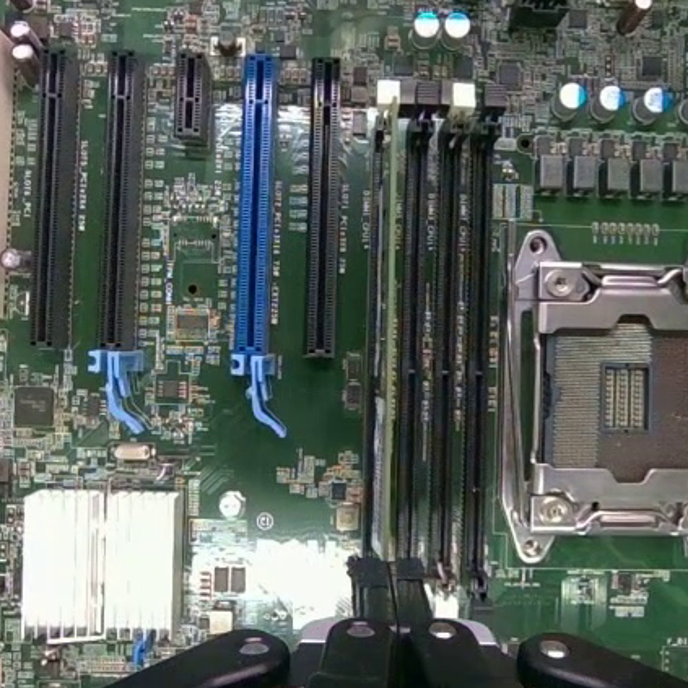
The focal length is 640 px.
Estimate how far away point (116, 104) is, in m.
0.194
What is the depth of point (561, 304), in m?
0.196
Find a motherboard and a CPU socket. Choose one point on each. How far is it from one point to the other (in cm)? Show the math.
Motherboard: at (457, 259), depth: about 20.1 cm
CPU socket: at (630, 438), depth: about 20.0 cm
Offset across the image: about 7.8 cm
Depth offset = 20.1 - 20.0 = 0.1 cm
Total distance = sqrt(offset across the image^2 + depth offset^2) = sqrt(7.8^2 + 0.1^2) = 7.8 cm
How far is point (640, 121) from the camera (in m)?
0.205
